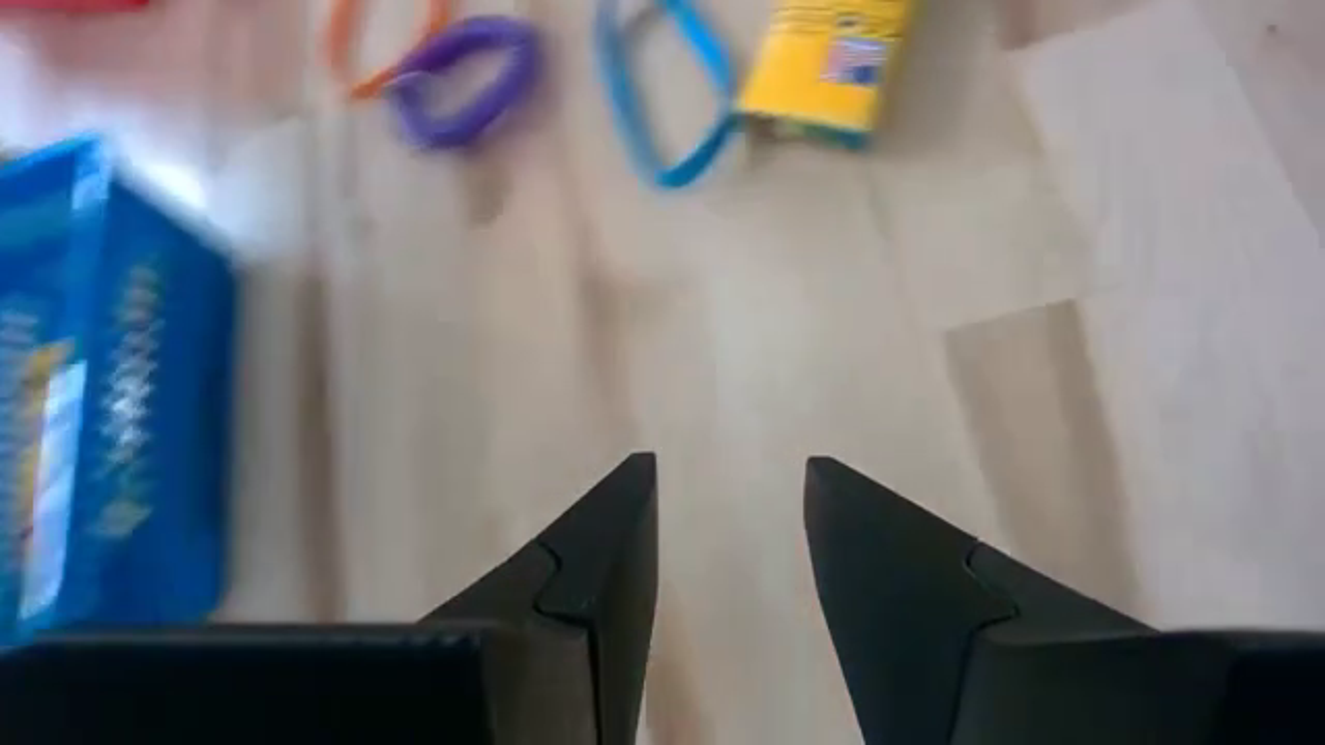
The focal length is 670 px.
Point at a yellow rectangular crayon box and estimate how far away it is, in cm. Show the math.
Position in the image: (831, 54)
Edge pixels: (764, 39), (892, 82)
Span in the image = √((892 - 764)² + (82 - 39)²) = 135 px
Real span ≈ 3.7 cm
Depth = focal length · real span / span in the image = 670 · 3.7 / 135 = 18.4 cm
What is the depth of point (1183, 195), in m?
0.16
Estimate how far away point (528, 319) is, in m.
0.20
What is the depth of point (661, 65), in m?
0.21
